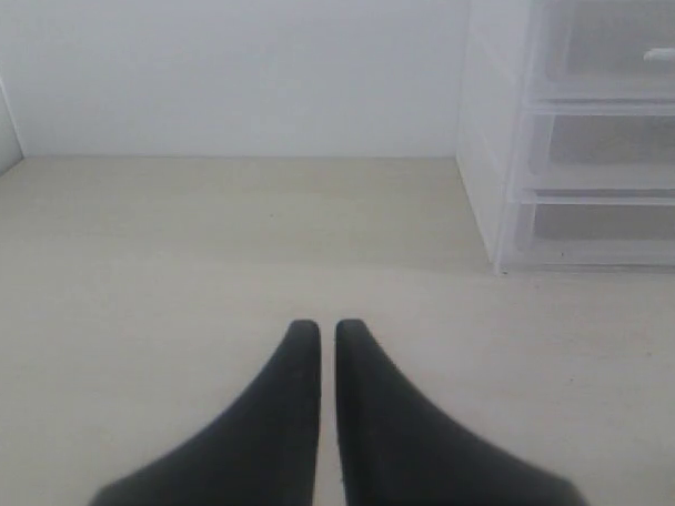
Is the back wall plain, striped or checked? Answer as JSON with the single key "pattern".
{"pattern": "plain"}

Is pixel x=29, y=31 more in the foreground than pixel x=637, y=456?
No

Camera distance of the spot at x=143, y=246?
Approximately 52.0 cm

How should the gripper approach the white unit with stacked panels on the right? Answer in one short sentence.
Approach it slowly and gently so the gripper doesn't bump or scratch its front.

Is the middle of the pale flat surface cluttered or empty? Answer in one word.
Empty

